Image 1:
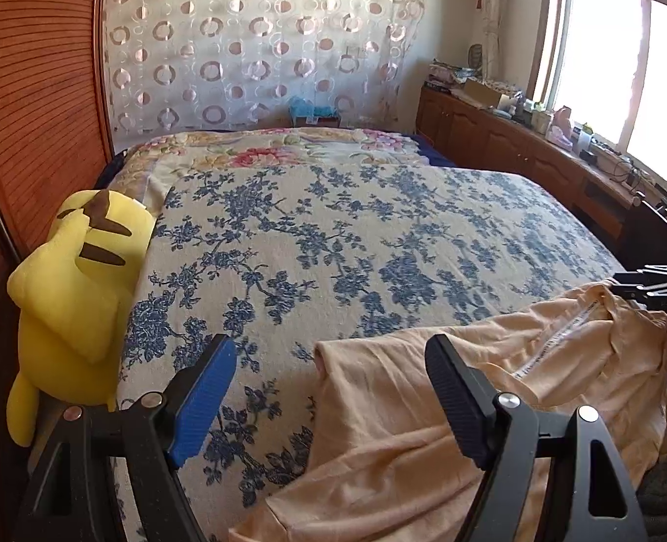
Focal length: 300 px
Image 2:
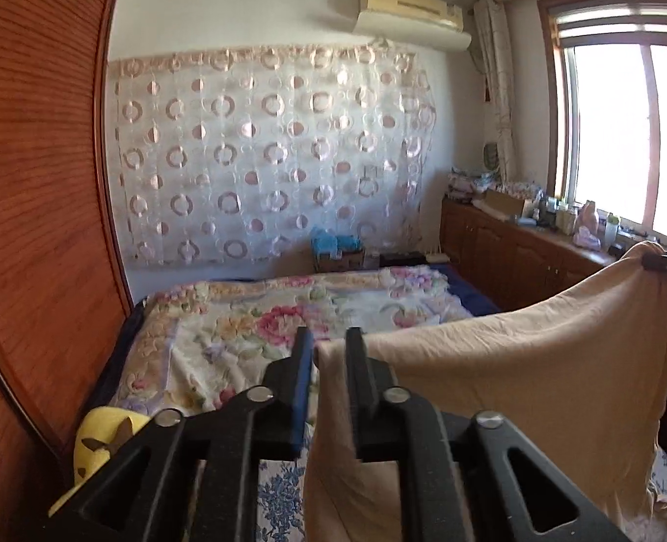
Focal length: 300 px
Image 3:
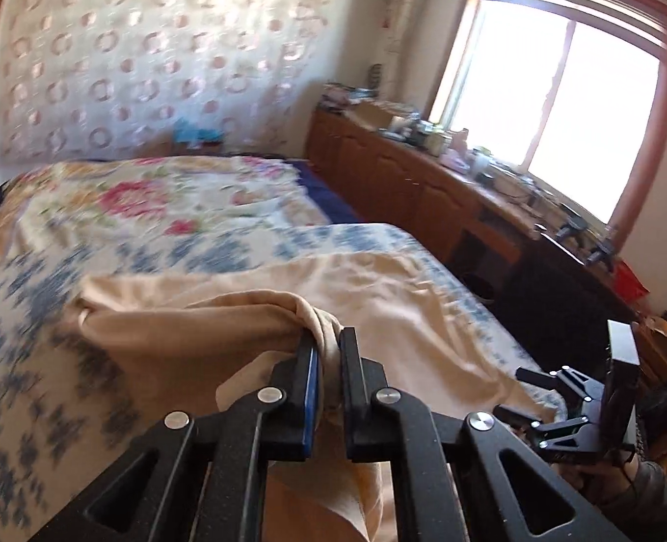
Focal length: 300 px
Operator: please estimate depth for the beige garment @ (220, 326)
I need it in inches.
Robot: Approx. 5.4 inches.
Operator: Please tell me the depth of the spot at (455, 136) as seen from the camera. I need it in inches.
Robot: Approx. 60.6 inches.
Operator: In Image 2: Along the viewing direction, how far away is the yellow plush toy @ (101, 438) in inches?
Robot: Approx. 12.4 inches.
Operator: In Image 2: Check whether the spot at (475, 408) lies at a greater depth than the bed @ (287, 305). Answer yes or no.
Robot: No.
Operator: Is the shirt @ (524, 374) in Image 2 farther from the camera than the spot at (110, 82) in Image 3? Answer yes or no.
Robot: No.
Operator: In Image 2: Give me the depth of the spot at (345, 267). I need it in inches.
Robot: Approx. 74.3 inches.
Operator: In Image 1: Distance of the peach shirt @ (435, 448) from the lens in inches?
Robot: Approx. 5.2 inches.
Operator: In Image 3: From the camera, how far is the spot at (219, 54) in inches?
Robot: Approx. 57.7 inches.
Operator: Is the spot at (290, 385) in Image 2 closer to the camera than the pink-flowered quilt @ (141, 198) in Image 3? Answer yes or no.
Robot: Yes.
